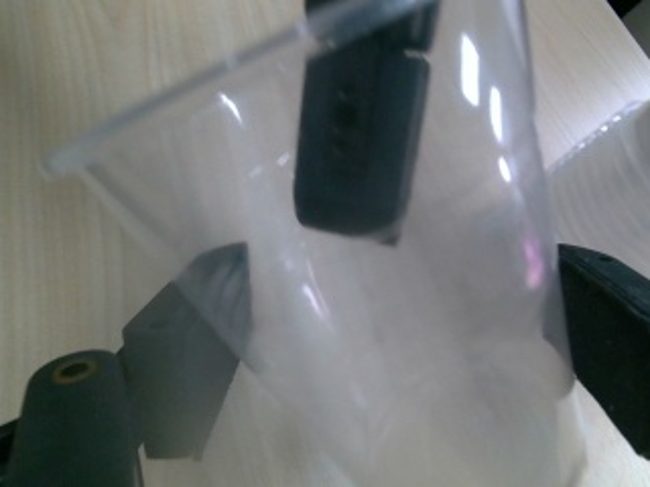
Question: Where along the depth axis is the cup at (460, 396), counting from the camera, in cm?
Answer: Around 17.9 centimeters.

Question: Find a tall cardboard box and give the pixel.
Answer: There isn't a tall cardboard box in this view.

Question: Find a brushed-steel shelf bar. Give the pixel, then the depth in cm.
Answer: This image doesn't seem to have a brushed-steel shelf bar in it.

